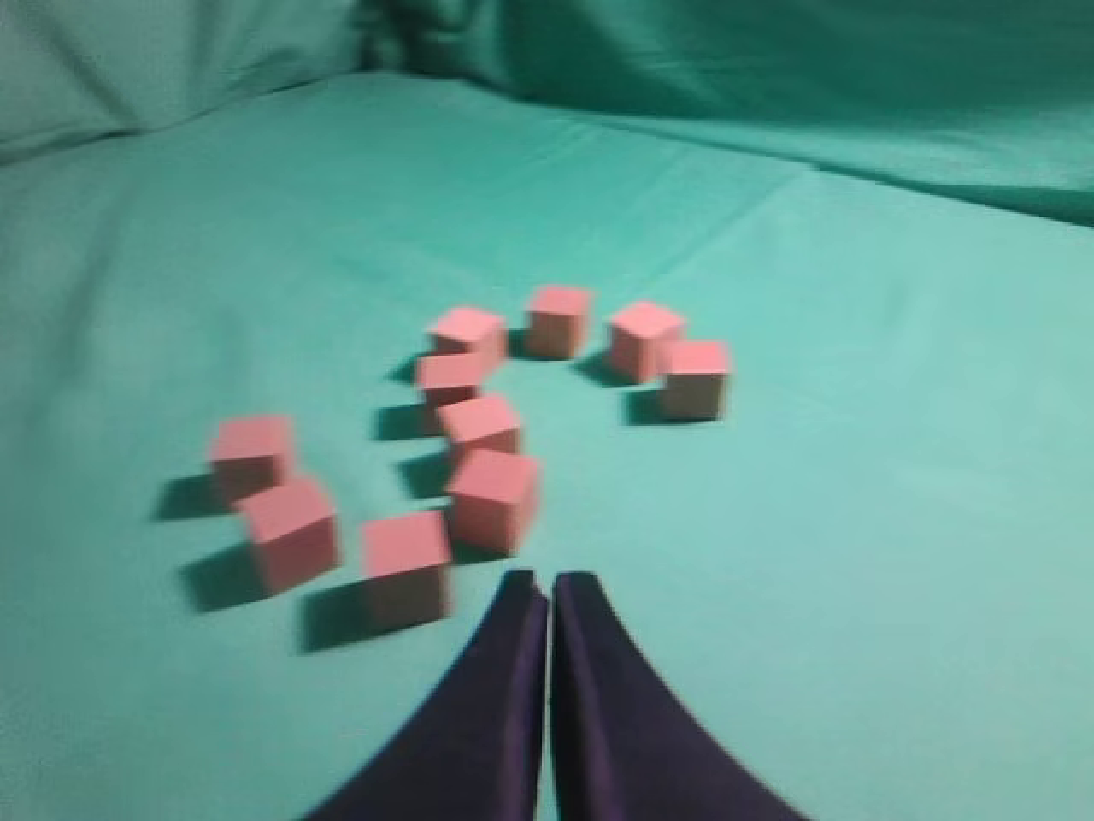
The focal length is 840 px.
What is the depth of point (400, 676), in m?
0.305
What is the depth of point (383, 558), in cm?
31.3
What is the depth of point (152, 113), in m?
0.900
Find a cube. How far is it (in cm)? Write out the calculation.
Position in the image: (496, 486)
Edge pixels: (476, 546), (506, 453)
Size in the image = sqrt((506 - 476)**2 + (546 - 453)**2) = 98 px
True size ~ 4.1 cm
Distance from the camera = focal length * true size / size in the image = 840 * 4.1 / 98 = 35.1 cm
